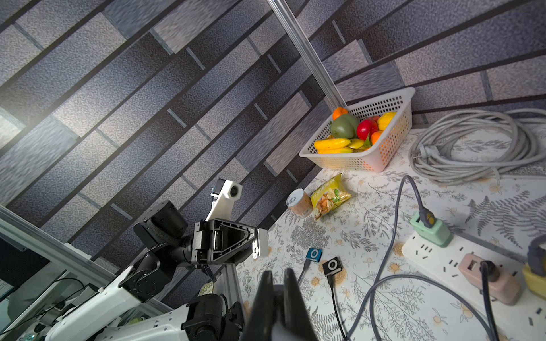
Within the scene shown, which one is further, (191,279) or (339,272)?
(191,279)

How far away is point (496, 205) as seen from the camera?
0.326m

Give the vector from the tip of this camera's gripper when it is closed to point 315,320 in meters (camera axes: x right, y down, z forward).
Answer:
(0.082, 0.239, 0.305)

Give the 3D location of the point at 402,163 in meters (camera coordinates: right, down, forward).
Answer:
(0.348, -0.022, 0.525)

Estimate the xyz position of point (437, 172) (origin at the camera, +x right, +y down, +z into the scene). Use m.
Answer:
(0.353, 0.001, 0.417)

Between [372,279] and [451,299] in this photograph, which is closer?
[451,299]

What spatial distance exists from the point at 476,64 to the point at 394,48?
0.183 meters

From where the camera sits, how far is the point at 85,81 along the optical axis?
0.539 metres

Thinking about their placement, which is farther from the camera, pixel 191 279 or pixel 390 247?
pixel 191 279

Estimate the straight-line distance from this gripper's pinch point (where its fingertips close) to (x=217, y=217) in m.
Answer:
0.297

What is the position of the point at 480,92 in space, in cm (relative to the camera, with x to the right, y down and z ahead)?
(47.5, -17.1, 44.1)

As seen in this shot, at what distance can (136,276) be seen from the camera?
0.347 meters

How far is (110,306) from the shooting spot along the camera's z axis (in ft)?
1.175

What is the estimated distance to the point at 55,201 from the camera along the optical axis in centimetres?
56.0

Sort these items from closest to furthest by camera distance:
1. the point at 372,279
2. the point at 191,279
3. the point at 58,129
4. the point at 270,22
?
1. the point at 372,279
2. the point at 58,129
3. the point at 270,22
4. the point at 191,279

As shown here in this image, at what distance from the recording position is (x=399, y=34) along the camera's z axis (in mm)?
485

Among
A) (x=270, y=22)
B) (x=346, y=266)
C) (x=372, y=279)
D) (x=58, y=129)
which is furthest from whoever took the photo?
(x=270, y=22)

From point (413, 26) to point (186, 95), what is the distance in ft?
2.140

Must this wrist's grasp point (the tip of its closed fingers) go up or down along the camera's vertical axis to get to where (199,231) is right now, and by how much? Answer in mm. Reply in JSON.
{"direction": "down", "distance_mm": 42}

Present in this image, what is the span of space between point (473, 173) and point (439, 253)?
168mm

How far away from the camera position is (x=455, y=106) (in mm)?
499

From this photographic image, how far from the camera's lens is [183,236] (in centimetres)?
36.5

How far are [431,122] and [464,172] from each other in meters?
0.269

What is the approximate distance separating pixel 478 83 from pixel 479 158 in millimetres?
169

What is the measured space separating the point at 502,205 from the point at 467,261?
6.43 inches

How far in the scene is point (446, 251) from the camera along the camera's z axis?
305 mm

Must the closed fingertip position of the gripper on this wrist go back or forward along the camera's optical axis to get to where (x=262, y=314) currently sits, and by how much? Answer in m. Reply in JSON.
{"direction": "back", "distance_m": 0.028}
